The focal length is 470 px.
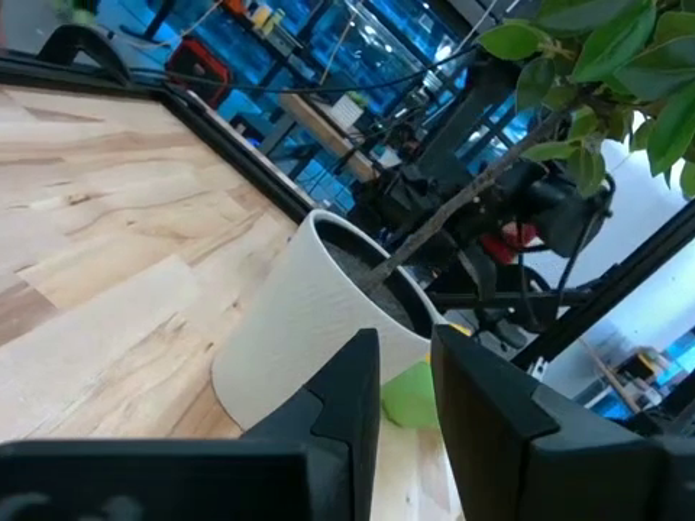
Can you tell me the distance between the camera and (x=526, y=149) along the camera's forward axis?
28.7cm

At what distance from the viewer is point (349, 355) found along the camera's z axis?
0.287ft

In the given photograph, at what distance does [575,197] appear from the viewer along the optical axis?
44.7cm

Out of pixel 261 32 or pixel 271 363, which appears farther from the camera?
pixel 261 32

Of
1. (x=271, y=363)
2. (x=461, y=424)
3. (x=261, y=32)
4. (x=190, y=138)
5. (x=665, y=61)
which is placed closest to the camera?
(x=461, y=424)

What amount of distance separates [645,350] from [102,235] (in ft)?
13.053

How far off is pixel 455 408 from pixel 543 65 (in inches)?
9.18

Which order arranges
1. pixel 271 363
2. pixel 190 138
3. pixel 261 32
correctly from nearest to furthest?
1. pixel 271 363
2. pixel 190 138
3. pixel 261 32

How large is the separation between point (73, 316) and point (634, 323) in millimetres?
4193

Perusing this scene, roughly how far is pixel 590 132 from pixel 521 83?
0.082m

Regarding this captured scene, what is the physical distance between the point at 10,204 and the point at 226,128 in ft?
1.657

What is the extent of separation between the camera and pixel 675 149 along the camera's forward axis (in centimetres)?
20.5

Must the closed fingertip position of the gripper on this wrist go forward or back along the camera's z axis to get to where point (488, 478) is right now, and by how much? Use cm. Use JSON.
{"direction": "back", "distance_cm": 3.9}

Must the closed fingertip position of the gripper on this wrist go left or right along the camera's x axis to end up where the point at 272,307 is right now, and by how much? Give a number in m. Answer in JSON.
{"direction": "left", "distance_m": 0.062}

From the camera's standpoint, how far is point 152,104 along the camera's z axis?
0.693 m

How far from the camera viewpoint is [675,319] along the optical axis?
3608 millimetres

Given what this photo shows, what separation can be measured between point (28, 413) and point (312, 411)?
237mm

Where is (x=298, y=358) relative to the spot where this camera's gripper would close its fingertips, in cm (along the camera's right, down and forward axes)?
(-4.4, 4.2, 19.2)

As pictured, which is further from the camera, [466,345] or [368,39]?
[368,39]

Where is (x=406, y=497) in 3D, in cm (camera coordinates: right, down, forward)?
(5.1, 20.7, 40.4)

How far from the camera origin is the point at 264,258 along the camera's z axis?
0.567 meters

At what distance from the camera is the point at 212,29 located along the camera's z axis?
352.7 centimetres

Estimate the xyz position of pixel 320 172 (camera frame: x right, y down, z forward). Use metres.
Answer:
(-0.148, -0.492, 2.652)

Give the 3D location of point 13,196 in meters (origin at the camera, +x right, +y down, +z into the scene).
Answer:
(-0.243, -0.047, 0.347)

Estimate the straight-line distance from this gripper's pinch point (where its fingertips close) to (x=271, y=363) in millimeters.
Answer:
217

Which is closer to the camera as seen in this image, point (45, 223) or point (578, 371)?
point (45, 223)

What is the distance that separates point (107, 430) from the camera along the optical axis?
25.9 cm
